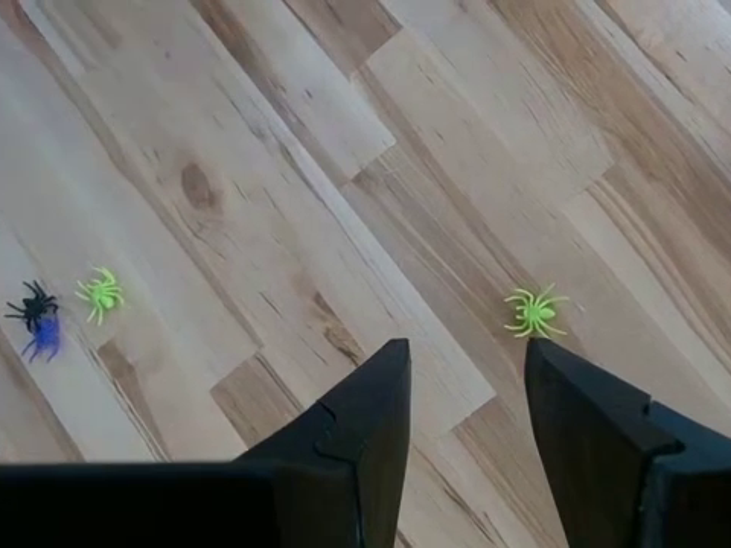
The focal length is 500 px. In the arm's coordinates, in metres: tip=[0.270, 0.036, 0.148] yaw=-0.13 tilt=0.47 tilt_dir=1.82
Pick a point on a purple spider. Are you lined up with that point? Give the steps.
Purple spider: pixel (44, 341)
Where the gripper would land: (500, 331)
Gap right in the picture ≈ -0.278 m
Gap up in the picture ≈ -0.009 m
Picture right, in the arm's axes = (cos(yaw), sin(yaw)) = (cos(-0.13), sin(-0.13)) = (0.992, -0.130)
Picture up, in the arm's axes = (-sin(yaw), cos(yaw)) = (0.130, 0.992)
Move = gap right * picture right + gap up * picture up = -0.278 * (0.992, -0.130) + (-0.009) * (0.130, 0.992) = (-0.277, 0.027) m
Target = tip + move = (0.270, 0.036) + (-0.277, 0.027) = (-0.007, 0.063) m
Length of the move = sqrt((-0.277)^2 + 0.027^2) = 0.278 m
Lined up (within 0.02 m)? 0.278 >= 0.02, so no
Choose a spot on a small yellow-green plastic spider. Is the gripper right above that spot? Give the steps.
Small yellow-green plastic spider: pixel (535, 306)
Where the gripper would land: (500, 331)
Gap right in the picture ≈ 0.018 m
Gap up in the picture ≈ 0.013 m
Picture right, in the arm's axes = (cos(yaw), sin(yaw)) = (cos(-0.13), sin(-0.13)) = (0.992, -0.130)
Picture up, in the arm's axes = (-sin(yaw), cos(yaw)) = (0.130, 0.992)
Move = gap right * picture right + gap up * picture up = 0.018 * (0.992, -0.130) + 0.013 * (0.130, 0.992) = (0.020, 0.011) m
Target = tip + move = (0.270, 0.036) + (0.020, 0.011) = (0.290, 0.047) m
Length of the move = sqrt(0.020^2 + 0.011^2) = 0.023 m
Lined up (within 0.02 m)? 0.023 >= 0.02, so no
